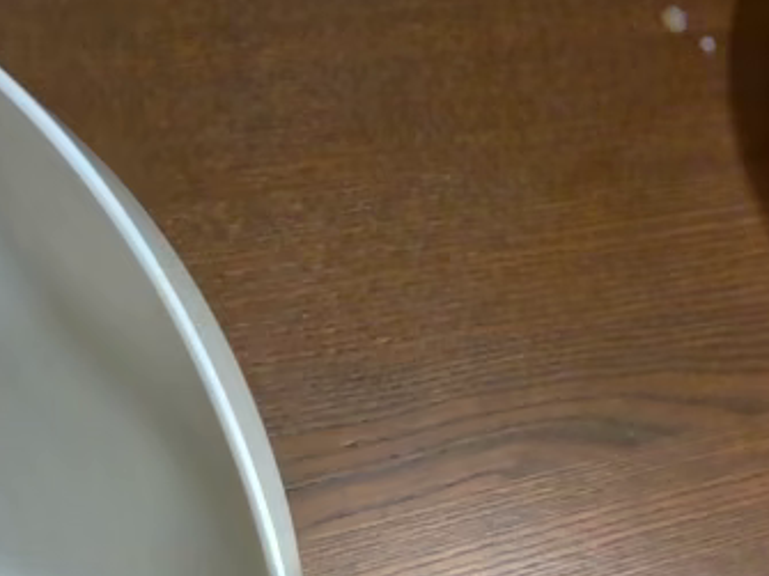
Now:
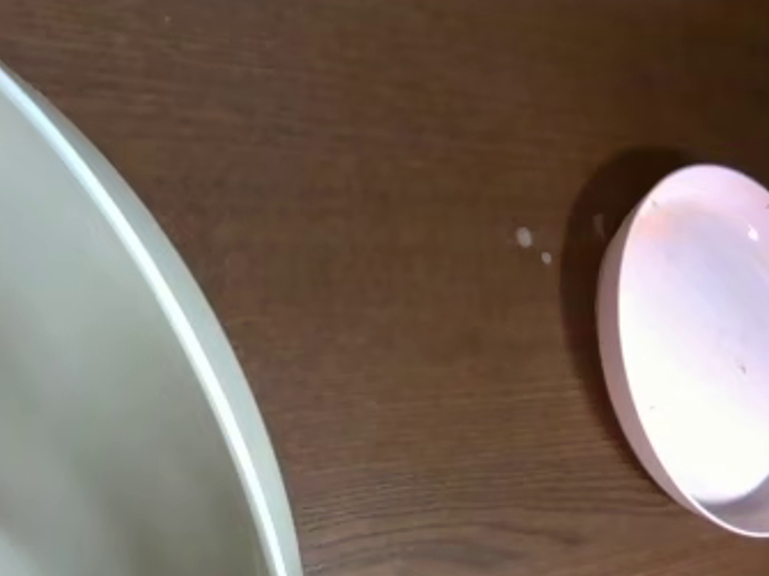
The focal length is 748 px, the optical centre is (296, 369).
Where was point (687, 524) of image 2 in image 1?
out of view
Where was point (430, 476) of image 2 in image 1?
[554, 339]
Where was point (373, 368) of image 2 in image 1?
[471, 210]
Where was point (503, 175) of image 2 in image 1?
out of view
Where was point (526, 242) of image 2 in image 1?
[678, 25]
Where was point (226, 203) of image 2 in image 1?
[265, 20]
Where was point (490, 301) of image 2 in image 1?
[628, 110]
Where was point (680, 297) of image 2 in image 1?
out of view
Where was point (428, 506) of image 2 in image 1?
[552, 376]
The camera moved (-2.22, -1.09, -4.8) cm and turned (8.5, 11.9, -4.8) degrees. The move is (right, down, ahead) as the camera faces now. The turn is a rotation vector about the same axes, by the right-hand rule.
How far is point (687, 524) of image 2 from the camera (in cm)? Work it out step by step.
Match in image 1: out of view, so can't triangulate
Estimated depth ≈ 35.8 cm
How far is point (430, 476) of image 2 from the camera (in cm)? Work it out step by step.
Match in image 1: (554, 339)
Lens distortion: small
Without the rotation = (554, 339) rotated by (-8.5, -11.9, 4.8) degrees = (388, 464)
Parallax in x = 388 - 430 = -42 px
Pixels from centre = 388 - 296 = 92 px
Depth = (focal length · move right - pixels from centre · move ahead) / parallax = (748 · (-2.22) - 92 · (-4.8)) / (-42) = (-1660.56 - (-441.6)) / (-42) = -1218.96 / (-42) = 29.0 cm
